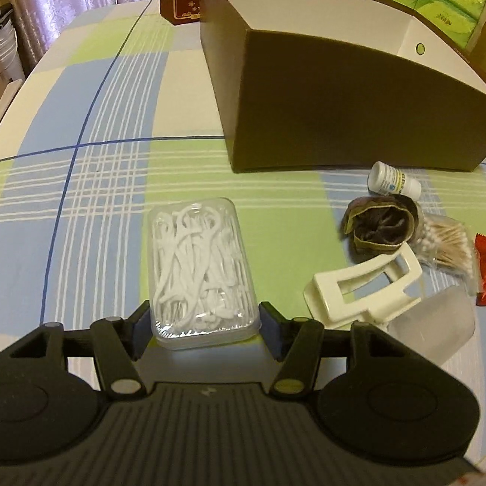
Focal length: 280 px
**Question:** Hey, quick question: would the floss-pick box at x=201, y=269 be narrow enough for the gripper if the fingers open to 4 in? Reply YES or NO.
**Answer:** YES

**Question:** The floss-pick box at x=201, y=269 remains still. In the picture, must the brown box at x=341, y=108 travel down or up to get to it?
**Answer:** Down

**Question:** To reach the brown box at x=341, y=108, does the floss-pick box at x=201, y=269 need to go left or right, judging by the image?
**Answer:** Right

